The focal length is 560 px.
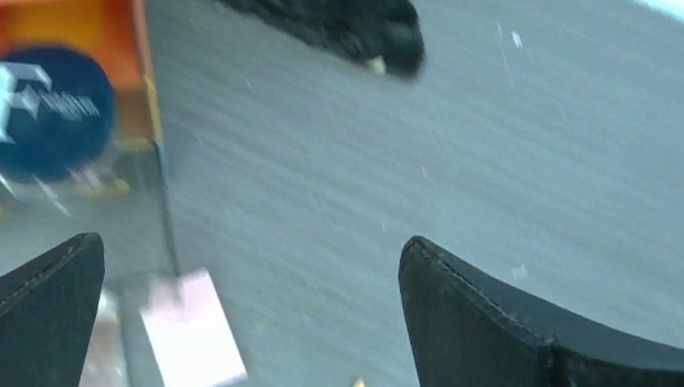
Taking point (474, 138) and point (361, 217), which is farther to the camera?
point (474, 138)

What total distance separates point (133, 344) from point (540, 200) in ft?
1.069

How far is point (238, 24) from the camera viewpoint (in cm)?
45.8

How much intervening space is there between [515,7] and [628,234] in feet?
0.718

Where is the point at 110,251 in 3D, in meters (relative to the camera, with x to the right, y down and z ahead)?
(-0.160, 0.040, 0.373)

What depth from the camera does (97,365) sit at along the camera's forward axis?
0.342 meters

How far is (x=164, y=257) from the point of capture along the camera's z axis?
38.0 centimetres

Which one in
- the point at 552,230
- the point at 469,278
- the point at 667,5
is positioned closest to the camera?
the point at 469,278

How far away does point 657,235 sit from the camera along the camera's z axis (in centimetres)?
48.2

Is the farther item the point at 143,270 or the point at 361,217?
the point at 361,217

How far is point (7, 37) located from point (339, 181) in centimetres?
25.1

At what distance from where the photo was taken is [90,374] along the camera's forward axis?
0.340m

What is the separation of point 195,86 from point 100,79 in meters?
0.207

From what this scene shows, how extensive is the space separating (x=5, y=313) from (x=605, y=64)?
546 millimetres

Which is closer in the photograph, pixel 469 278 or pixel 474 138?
pixel 469 278

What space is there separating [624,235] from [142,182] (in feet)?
1.230

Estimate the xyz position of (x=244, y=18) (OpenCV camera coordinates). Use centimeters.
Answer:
(-8.2, -14.7, 46.1)

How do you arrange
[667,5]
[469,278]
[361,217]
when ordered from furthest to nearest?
[667,5] > [361,217] > [469,278]

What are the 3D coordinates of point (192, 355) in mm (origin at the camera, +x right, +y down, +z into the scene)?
(-97, 104, 355)

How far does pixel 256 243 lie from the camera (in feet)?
1.312

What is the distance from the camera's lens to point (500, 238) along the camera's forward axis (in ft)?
1.470

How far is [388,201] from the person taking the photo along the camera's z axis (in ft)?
1.429

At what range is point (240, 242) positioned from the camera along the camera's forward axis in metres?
0.397
